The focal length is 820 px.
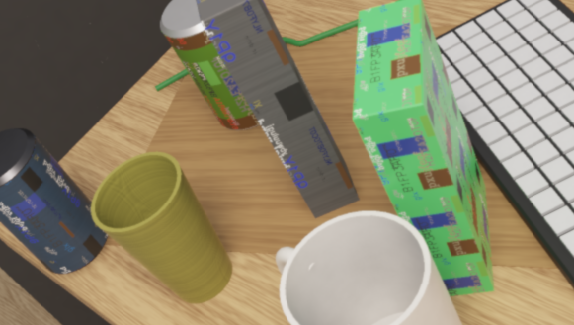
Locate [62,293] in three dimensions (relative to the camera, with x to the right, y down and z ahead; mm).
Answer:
(-327, 192, 1188)

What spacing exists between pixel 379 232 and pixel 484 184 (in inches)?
5.56

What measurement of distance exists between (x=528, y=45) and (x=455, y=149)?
0.196m

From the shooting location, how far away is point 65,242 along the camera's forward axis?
2.197 feet

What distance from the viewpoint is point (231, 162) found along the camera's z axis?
0.713 metres

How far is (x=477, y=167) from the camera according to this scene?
0.572m

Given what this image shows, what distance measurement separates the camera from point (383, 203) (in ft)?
2.031

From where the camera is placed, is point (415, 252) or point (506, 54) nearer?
point (415, 252)

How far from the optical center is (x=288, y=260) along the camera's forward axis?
1.549ft

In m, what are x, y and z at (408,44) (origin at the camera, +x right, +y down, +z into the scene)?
(0.066, -0.064, 0.448)

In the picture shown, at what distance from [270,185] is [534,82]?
222mm

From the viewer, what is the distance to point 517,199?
559 mm

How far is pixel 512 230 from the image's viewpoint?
0.561m

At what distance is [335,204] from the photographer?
2.058ft

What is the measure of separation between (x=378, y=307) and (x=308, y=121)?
134 mm
